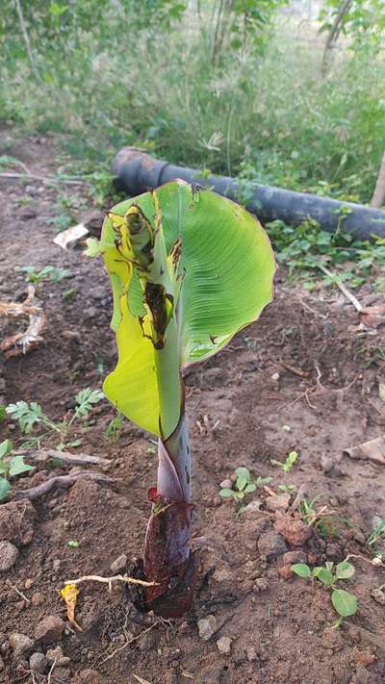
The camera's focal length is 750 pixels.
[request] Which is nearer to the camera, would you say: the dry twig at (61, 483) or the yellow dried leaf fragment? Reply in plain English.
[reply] Between the dry twig at (61, 483) and the yellow dried leaf fragment, the one closer to the camera is the yellow dried leaf fragment.
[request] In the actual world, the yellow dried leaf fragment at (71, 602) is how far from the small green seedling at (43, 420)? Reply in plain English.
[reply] A straight line from the yellow dried leaf fragment at (71, 602) to the small green seedling at (43, 420) would be 10.0in long.
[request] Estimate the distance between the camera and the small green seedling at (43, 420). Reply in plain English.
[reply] From the lens, the small green seedling at (43, 420) is about 34.8in away.
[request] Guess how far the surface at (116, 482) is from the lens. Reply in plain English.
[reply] The distance from the camera to the surface at (116, 482) comes out to 32.2in.
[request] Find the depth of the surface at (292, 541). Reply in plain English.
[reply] The estimated depth of the surface at (292, 541) from the camera is 30.0in.
